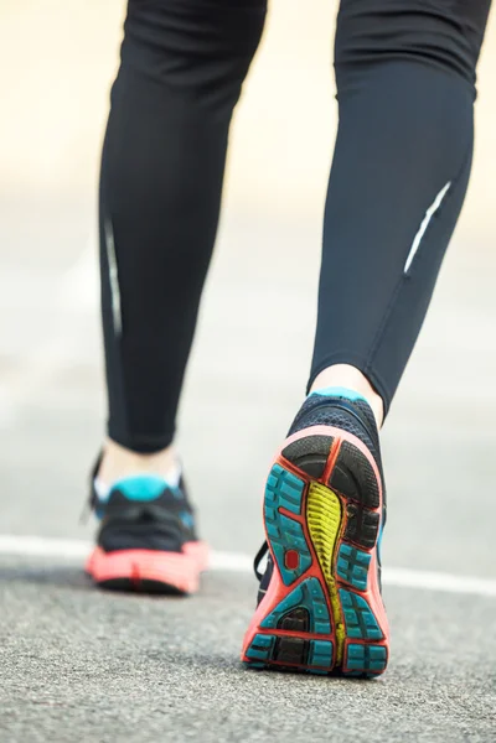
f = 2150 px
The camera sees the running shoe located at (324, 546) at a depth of 140.8 cm.
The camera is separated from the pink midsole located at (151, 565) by 183.1 cm.
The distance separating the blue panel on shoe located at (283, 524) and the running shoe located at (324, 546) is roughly 3.1 cm.
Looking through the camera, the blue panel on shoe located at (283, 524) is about 140.7 cm away.
